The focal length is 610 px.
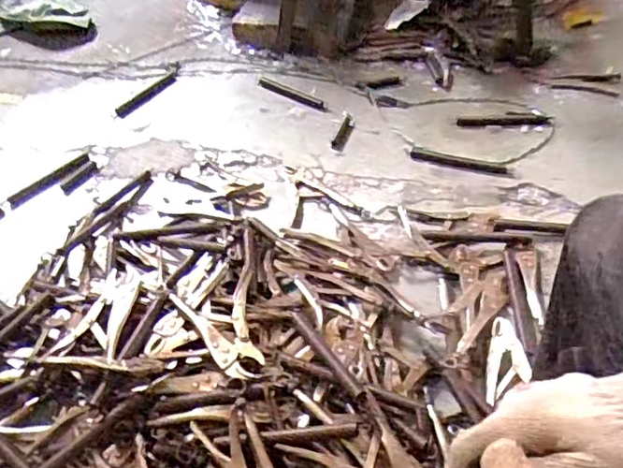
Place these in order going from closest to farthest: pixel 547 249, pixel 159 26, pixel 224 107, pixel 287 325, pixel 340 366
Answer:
pixel 340 366 → pixel 287 325 → pixel 547 249 → pixel 224 107 → pixel 159 26

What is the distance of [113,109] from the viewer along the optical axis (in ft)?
5.069

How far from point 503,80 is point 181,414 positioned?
1.097m

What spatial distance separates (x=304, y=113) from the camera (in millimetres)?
1438

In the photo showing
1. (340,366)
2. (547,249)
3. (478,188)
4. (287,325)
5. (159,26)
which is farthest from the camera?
(159,26)

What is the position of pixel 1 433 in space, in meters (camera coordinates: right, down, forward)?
(-0.444, 0.286, 0.868)

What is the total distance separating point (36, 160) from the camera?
1413mm

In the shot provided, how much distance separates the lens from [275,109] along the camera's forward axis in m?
1.480

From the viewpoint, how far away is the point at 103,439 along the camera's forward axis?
2.739 feet

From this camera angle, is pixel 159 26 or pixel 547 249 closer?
pixel 547 249

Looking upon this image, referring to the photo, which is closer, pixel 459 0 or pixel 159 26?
pixel 459 0

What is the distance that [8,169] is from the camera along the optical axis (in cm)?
139.7

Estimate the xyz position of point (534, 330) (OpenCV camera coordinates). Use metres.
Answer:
(0.359, 0.156, 0.976)

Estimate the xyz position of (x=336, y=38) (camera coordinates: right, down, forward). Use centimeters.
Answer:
(6.6, -51.7, 160.8)

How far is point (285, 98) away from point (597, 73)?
753 millimetres

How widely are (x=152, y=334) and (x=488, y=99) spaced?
944mm

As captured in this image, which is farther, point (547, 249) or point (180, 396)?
point (547, 249)

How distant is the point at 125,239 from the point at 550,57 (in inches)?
44.00

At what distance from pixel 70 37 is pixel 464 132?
1228mm

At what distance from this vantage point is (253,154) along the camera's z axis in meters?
1.377

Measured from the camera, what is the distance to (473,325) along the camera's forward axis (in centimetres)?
96.4

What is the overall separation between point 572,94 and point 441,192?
0.450m

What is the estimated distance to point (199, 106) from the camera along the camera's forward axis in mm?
1513
